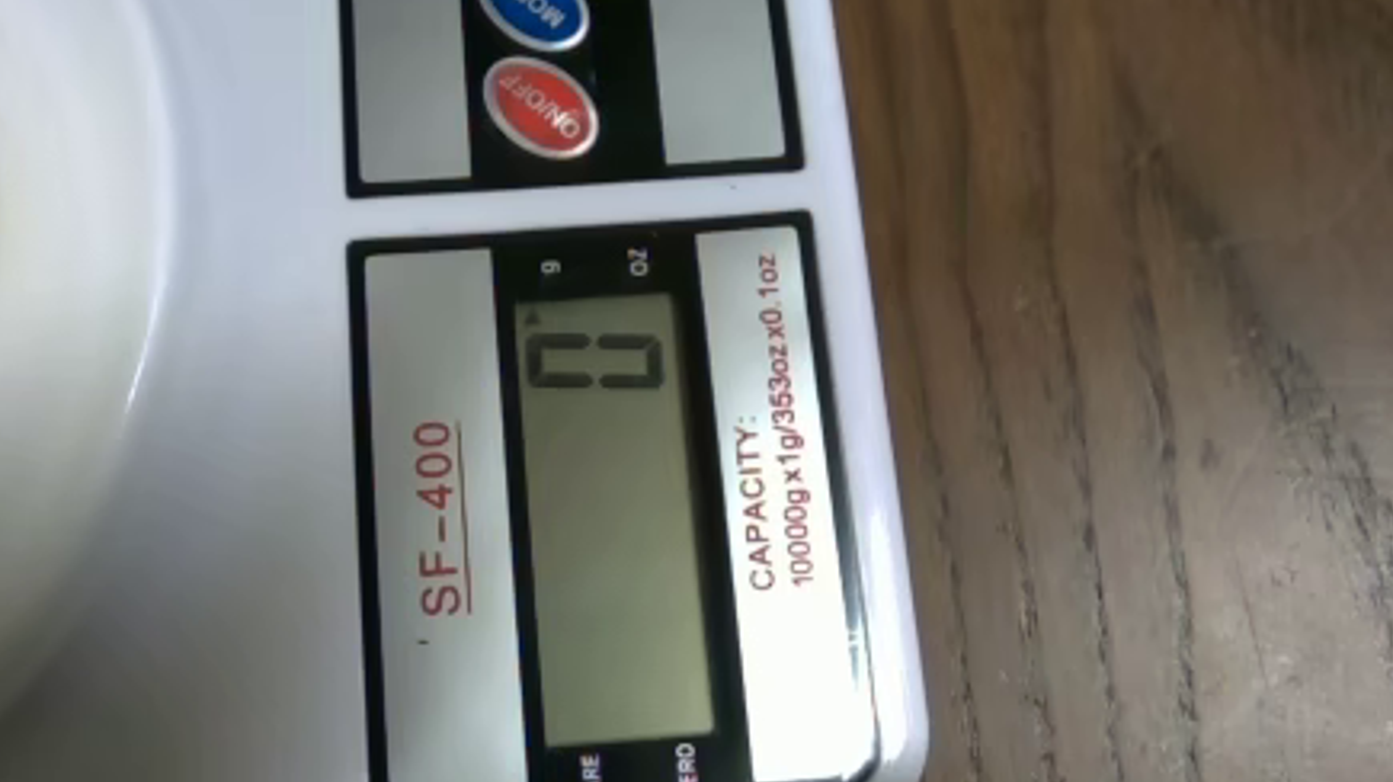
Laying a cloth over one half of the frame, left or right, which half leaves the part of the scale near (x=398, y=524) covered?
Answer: left
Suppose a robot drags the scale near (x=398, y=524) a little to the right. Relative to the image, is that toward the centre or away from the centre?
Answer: toward the centre
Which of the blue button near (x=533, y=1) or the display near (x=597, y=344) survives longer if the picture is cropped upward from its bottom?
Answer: the blue button
